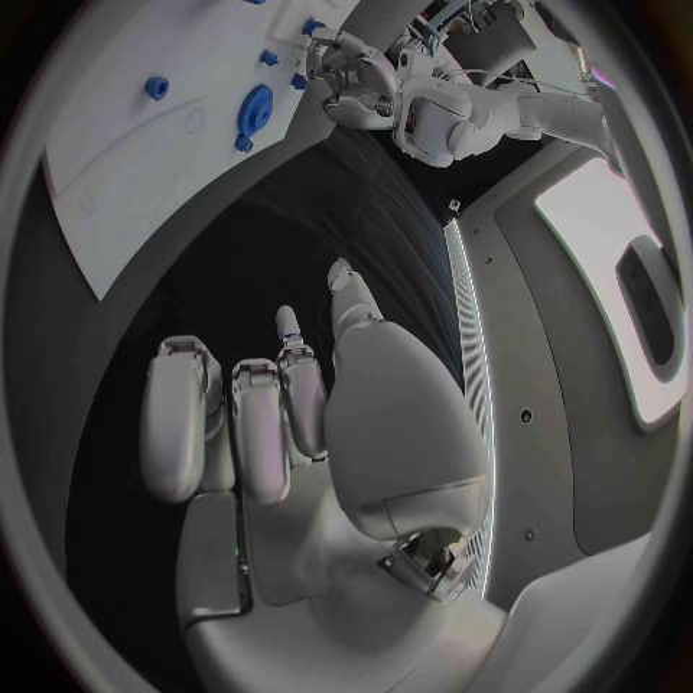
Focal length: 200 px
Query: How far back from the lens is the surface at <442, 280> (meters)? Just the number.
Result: 1.57
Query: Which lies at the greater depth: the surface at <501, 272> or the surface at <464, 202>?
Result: surface at <464, 202>
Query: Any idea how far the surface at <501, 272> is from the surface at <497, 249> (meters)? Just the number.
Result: 0.30
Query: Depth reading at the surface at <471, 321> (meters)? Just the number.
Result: 1.42
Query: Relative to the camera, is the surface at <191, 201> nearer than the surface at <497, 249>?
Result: Yep.
